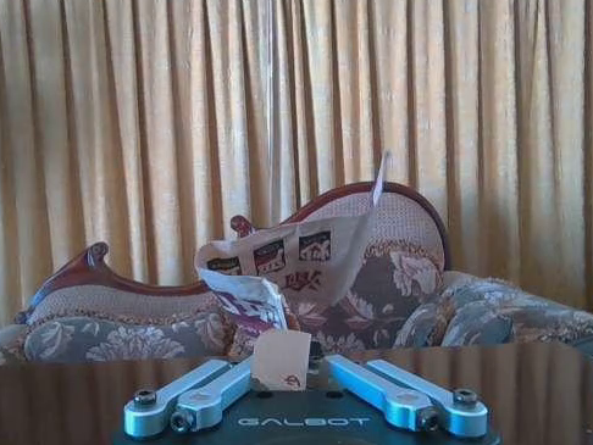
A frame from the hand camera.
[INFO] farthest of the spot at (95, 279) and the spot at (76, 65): the spot at (76, 65)
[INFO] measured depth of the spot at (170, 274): 234 cm
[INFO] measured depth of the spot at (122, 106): 230 cm
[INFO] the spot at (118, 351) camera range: 152 cm
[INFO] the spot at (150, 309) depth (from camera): 172 cm
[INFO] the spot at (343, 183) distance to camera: 244 cm
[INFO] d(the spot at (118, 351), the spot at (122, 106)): 129 cm
